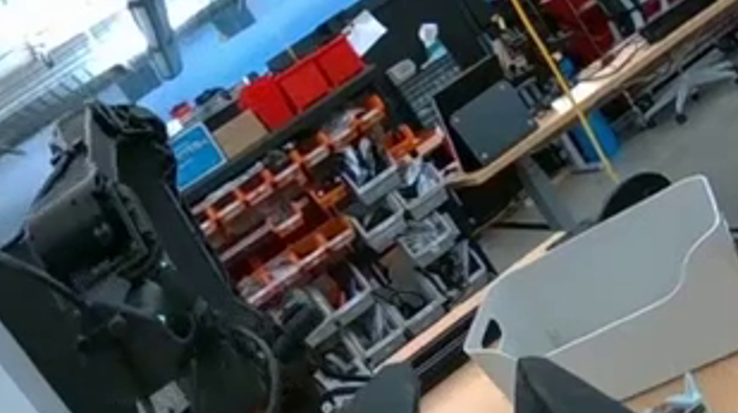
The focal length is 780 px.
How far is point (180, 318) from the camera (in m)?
0.555
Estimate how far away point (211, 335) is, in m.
0.575
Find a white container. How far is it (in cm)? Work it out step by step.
Location: (653, 333)
Opposite edges: (487, 377), (737, 252)
Span in the image = √((737 - 487)² + (377 - 252)²) = 280 px
Physical span ≈ 18.6 cm
Distance = focal length × physical span / span in the image = 780 × 18.6 / 280 = 51.8 cm
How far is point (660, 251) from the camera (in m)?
0.591
